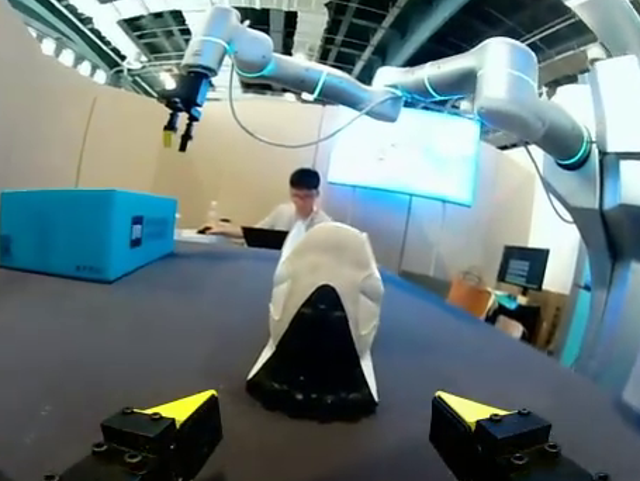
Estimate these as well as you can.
Q1. Depth reading at the spot at pixel (165, 293)?
A1. Somewhere near 0.374 metres.

Q2. Depth reading at the shoe at (320, 305)?
A2. Somewhere near 0.166 metres.

Q3. Depth reading at the spot at pixel (547, 135)?
A3. Somewhere near 0.436 metres.

Q4. Depth reading at the spot at pixel (574, 386)?
A4. Somewhere near 0.220 metres.

Q5. Depth reading at the spot at pixel (372, 220)?
A5. Somewhere near 2.233 metres.

